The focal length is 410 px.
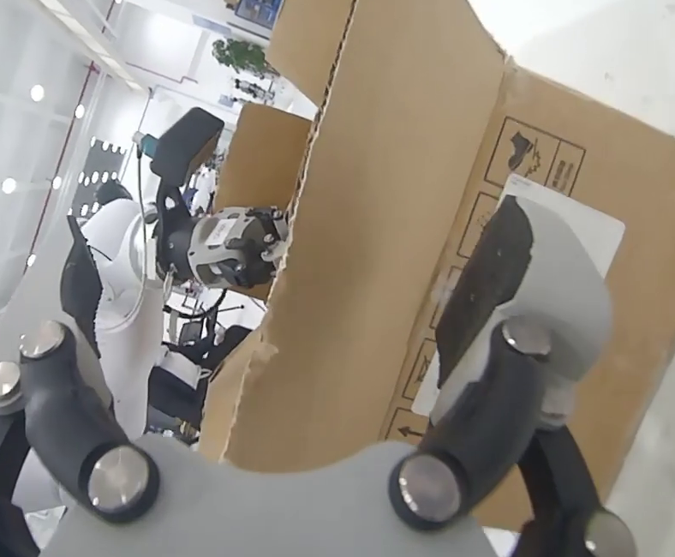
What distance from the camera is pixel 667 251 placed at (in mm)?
242

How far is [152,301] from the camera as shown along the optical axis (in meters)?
0.434

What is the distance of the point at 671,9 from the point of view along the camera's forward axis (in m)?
0.276

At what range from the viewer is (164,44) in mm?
7141

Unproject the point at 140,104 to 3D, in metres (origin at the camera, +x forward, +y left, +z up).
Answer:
(7.619, 4.074, 3.496)

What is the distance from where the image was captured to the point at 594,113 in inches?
8.66

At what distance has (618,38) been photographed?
317mm

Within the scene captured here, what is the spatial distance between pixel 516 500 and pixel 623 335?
0.112 meters

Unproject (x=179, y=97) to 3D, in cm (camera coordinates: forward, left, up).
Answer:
(772.3, 328.7, 365.1)

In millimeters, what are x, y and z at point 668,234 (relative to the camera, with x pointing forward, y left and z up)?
(240, -182, 23)

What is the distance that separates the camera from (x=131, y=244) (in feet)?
1.181

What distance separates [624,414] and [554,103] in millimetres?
181

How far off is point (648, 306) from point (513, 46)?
0.343m

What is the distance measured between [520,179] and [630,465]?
0.177 meters

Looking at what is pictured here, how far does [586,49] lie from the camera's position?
34.9cm

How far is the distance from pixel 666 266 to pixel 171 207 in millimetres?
348

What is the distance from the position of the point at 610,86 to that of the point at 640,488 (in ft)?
0.900

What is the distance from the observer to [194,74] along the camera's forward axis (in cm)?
744.7
